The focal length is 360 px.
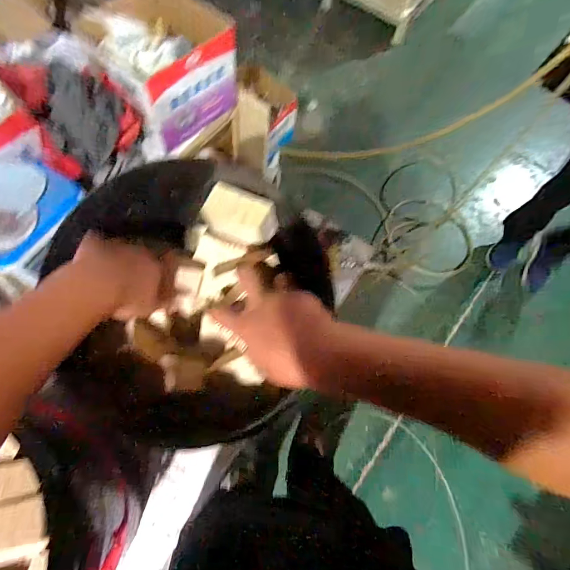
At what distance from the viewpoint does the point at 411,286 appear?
5.578 ft

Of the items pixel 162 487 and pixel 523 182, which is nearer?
pixel 162 487

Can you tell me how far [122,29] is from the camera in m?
0.85

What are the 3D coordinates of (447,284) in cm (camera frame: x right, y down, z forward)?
(77.1, 0.6, 182.2)

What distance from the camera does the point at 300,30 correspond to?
222.0 cm

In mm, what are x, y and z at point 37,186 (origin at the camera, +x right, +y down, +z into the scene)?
(-509, -200, 722)

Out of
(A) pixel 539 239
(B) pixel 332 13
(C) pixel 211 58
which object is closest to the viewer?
(C) pixel 211 58

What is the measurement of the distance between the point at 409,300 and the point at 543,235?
569 millimetres

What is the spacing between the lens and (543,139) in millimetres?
2008

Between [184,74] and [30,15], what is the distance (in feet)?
1.99

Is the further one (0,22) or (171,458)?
(0,22)

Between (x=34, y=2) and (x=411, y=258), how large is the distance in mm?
1627

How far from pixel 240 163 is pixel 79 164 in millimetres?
540

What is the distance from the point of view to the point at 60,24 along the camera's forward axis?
115.3 cm

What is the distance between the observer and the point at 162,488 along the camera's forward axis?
64.7 cm

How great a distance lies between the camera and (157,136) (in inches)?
34.83

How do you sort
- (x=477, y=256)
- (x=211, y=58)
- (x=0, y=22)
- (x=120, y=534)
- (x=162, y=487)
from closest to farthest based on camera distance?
(x=120, y=534), (x=162, y=487), (x=211, y=58), (x=0, y=22), (x=477, y=256)

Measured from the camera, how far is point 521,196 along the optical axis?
2078mm

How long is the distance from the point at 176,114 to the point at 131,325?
2.094ft

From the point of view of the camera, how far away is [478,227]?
1.92 m

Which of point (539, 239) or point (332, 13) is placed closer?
point (539, 239)

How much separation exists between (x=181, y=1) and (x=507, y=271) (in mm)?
1645

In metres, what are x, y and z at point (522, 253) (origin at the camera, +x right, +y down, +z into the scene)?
(1.033, -0.130, 1.694)
